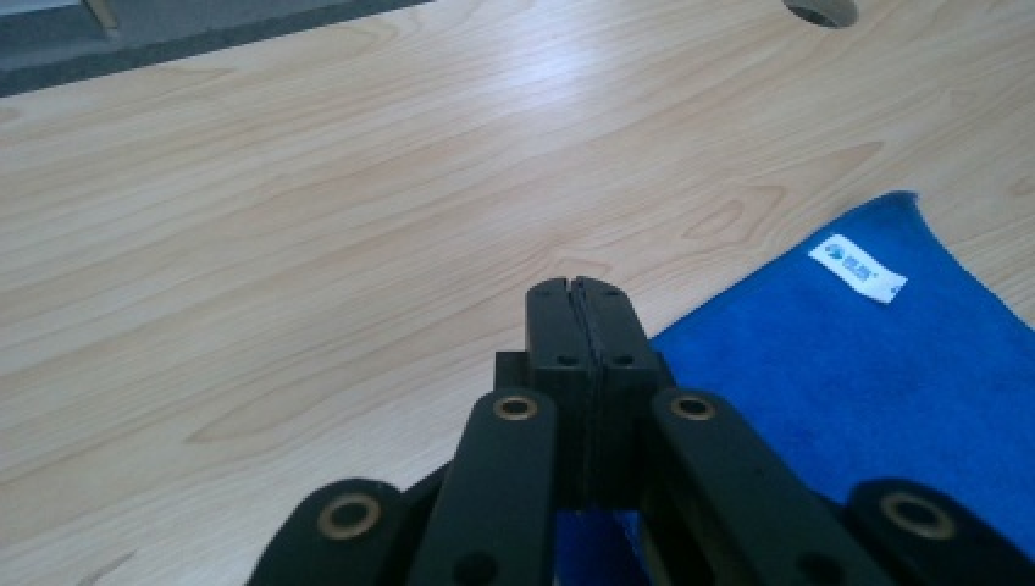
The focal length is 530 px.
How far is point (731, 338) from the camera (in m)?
0.20
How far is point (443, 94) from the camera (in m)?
0.25
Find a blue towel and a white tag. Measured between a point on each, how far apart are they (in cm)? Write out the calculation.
Blue towel: at (882, 389), depth ≈ 19.3 cm
White tag: at (838, 255), depth ≈ 22.2 cm
Difference in the image plane ≈ 5.1 cm
Depth difference = 22.2 - 19.3 = 2.9 cm
Total distance = √(difference in the image plane² + depth difference²) = √(5.1² + 2.9²) = 5.9 cm
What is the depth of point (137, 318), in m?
0.18
